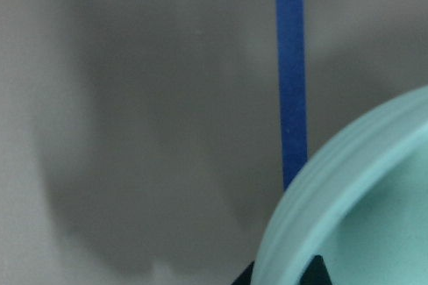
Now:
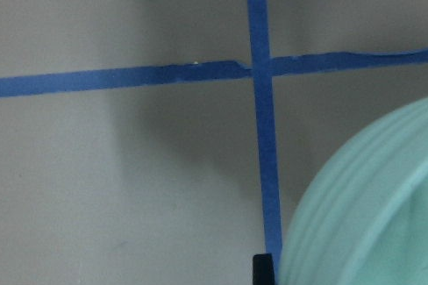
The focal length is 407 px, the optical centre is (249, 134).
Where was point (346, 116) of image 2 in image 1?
[408, 42]
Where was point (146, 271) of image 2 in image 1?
[106, 273]
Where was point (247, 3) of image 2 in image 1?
out of view
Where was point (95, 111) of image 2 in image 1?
[20, 19]
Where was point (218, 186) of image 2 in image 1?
[218, 144]
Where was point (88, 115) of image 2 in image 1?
[8, 25]
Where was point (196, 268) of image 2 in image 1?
[183, 267]
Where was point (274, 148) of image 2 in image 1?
[303, 88]
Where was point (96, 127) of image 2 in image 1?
[22, 46]
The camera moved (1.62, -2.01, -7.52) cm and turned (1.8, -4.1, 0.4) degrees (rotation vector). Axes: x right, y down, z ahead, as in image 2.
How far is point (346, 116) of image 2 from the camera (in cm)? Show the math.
Match in image 1: (408, 42)
Lens distortion: small
Without the rotation = (408, 42) rotated by (-1.8, 4.1, -0.4) degrees = (441, 51)
Parallax in x = 441 - 346 = 95 px
Pixels from centre = 441 - 249 = 192 px
Depth = (focal length * move right - pixels from centre * move ahead) / parallax = (407 * 1.62 - 192 * (-7.52)) / 95 = (659.34 - (-1443.84)) / 95 = 2103.18 / 95 = 22.1 cm
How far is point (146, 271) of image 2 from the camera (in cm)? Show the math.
Match in image 1: (106, 273)
Lens distortion: small
Without the rotation = (106, 273) rotated by (-1.8, 4.1, -0.4) degrees = (138, 285)
Parallax in y = 285 - 271 = 14 px
Pixels from centre = 285 - 134 = 151 px
Depth = (focal length * move down - pixels from centre * move ahead) / parallax = (407 * (-2.01) - 151 * (-7.52)) / 14 = (-818.07 - (-1135.52)) / 14 = 317.45 / 14 = 22.7 cm
